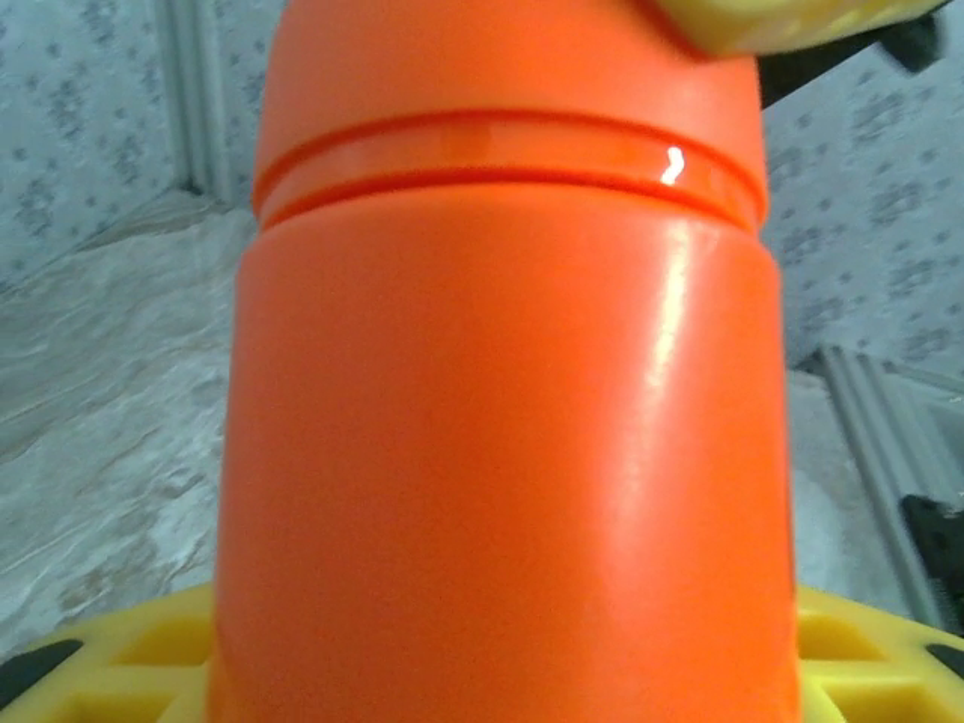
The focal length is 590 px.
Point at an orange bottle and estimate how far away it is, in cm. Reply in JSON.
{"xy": [503, 505], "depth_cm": 4.5}
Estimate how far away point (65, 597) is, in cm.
30.0
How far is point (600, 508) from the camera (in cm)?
4.6
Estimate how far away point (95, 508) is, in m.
0.338
